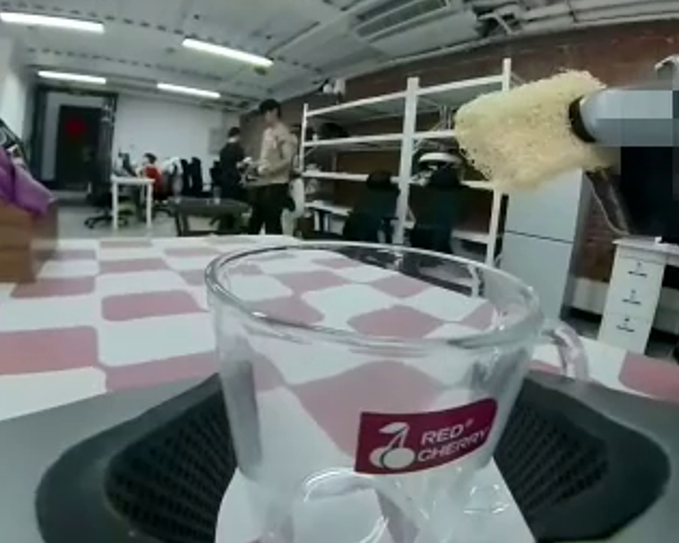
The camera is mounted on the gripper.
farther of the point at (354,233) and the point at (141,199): The point at (141,199).
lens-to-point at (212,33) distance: 12.1 ft.
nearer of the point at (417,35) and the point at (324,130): The point at (417,35).
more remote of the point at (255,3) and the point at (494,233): The point at (255,3).
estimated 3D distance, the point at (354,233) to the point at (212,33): 11.8 ft.
